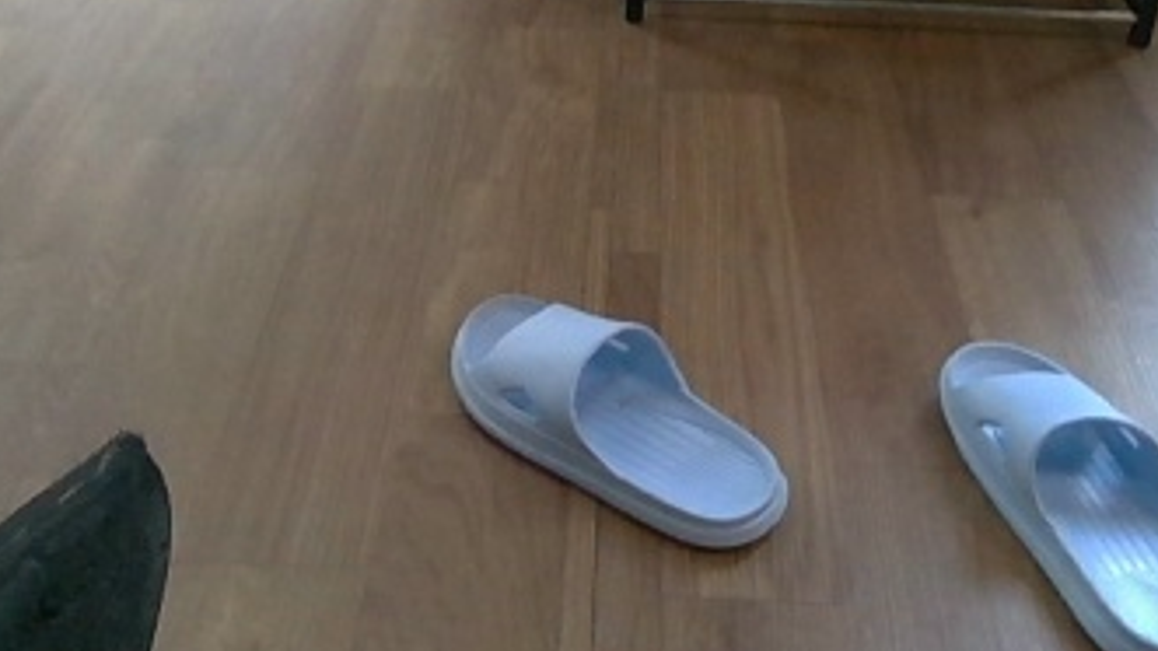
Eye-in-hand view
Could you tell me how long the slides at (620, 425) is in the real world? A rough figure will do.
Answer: approximately 230 millimeters
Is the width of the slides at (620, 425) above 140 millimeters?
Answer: no
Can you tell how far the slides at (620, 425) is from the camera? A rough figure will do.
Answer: approximately 815 millimeters
